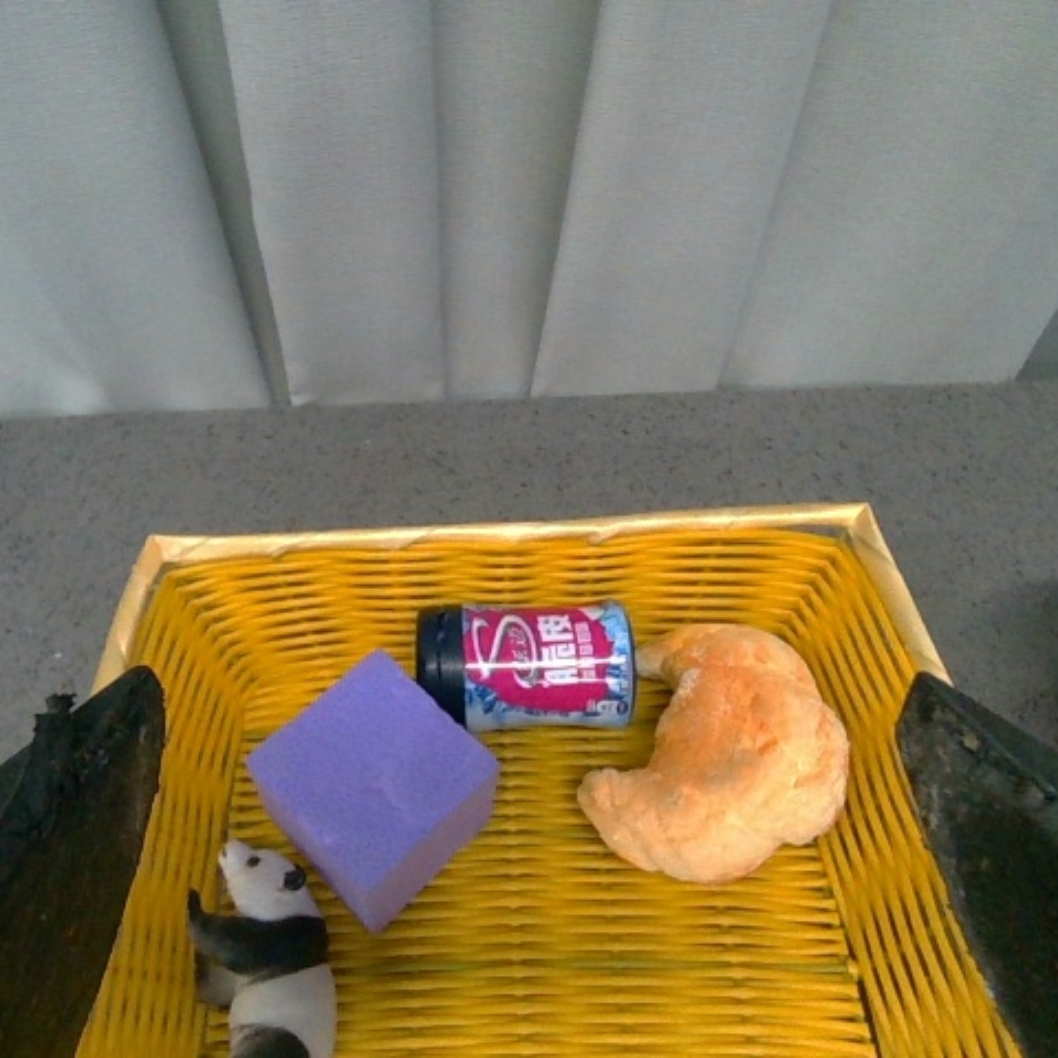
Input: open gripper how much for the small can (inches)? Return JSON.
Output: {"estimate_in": 1.6}
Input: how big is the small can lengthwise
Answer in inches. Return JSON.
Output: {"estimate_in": 3.0}
